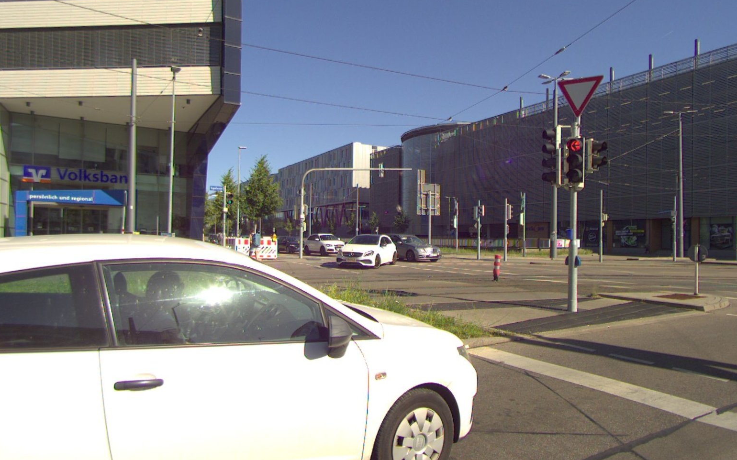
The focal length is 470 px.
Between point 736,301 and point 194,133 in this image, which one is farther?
point 194,133

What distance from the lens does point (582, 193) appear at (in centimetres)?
7172

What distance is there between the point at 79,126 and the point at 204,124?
784 centimetres

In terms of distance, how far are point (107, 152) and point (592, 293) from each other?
113 ft

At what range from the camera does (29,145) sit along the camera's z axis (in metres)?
28.3

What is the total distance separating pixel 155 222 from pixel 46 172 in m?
7.05

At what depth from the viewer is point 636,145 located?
212 ft

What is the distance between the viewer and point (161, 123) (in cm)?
3138

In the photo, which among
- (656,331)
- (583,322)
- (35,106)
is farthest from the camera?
(35,106)

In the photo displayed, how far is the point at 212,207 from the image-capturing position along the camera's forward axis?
53.3 meters

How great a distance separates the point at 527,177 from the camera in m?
80.4

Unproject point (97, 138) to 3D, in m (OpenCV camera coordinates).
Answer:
(-18.03, -5.81, 30.44)

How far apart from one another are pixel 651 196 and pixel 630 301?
61752 mm

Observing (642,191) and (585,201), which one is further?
(585,201)

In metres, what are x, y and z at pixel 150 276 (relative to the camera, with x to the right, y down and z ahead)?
(-1.07, 0.22, 2.24)

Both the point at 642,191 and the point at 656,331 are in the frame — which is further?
the point at 642,191

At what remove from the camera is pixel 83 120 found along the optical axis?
29840mm

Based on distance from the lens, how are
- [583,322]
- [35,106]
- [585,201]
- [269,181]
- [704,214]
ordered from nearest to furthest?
[583,322]
[35,106]
[269,181]
[704,214]
[585,201]

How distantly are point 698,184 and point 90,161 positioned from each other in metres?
64.6

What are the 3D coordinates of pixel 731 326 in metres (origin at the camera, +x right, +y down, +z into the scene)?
(5.81, 1.49, 7.86)

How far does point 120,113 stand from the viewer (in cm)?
2873

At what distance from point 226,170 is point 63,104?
18.0 metres

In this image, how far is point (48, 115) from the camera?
2909cm
